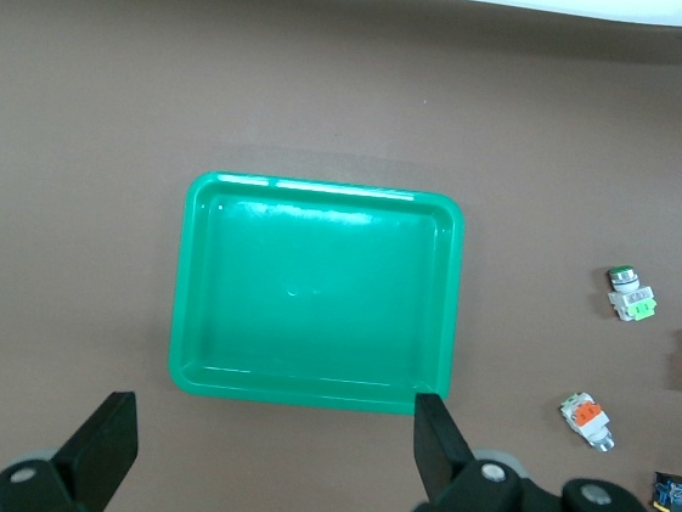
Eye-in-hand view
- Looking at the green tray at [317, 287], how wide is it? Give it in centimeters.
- 33.1 centimeters wide.
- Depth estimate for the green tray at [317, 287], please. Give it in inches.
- The camera is 23.0 inches from the green tray at [317, 287].
